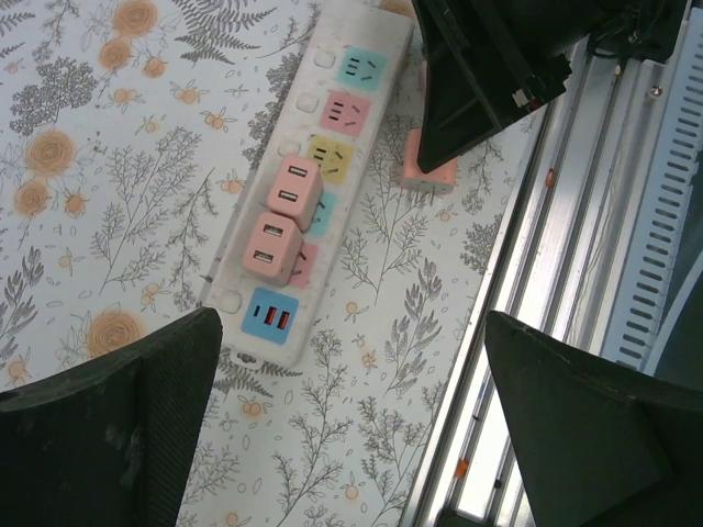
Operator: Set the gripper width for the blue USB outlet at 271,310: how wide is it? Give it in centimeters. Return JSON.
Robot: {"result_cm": 3.3}
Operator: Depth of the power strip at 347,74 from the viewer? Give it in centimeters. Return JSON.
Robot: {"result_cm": 34.6}
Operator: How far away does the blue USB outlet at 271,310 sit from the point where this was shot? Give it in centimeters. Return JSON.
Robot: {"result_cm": 31.2}
